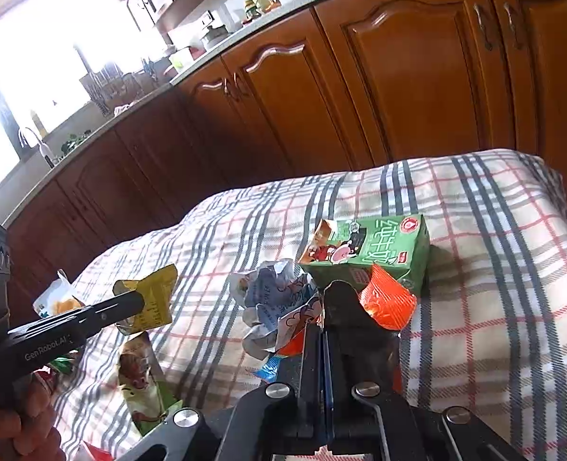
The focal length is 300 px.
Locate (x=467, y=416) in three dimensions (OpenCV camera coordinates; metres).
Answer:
(0.048, 0.049, 0.055)

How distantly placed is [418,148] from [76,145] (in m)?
1.331

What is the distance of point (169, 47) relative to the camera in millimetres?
1547

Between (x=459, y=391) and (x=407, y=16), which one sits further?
(x=407, y=16)

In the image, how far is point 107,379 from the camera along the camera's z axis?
0.235 m

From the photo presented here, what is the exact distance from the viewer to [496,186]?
0.192 meters

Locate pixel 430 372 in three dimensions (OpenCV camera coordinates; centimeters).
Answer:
(7.3, 7.1, 12.2)

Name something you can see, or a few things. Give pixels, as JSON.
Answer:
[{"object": "orange packet", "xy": [387, 305]}]

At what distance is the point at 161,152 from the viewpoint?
1.192m

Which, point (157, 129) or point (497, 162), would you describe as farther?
point (157, 129)

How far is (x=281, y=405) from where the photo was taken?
70mm

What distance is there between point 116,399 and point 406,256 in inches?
10.89

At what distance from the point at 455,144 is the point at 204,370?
2.367 feet

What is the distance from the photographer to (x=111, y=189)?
1.067m

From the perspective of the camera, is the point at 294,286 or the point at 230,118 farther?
the point at 230,118

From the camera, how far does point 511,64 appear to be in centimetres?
39.2

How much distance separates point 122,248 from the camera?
489 millimetres

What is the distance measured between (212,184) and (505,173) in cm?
130.8
